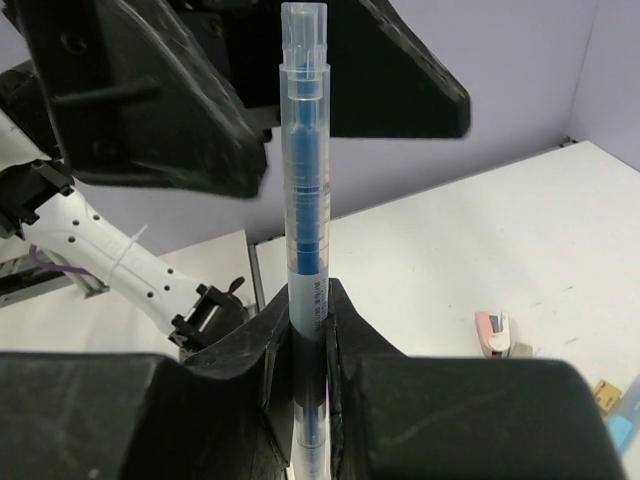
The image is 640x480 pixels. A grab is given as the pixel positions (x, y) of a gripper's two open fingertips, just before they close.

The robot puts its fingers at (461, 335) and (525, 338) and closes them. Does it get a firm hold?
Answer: Yes

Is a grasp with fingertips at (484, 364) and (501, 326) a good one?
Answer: No

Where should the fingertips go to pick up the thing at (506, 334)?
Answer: [[468, 334], [516, 339]]

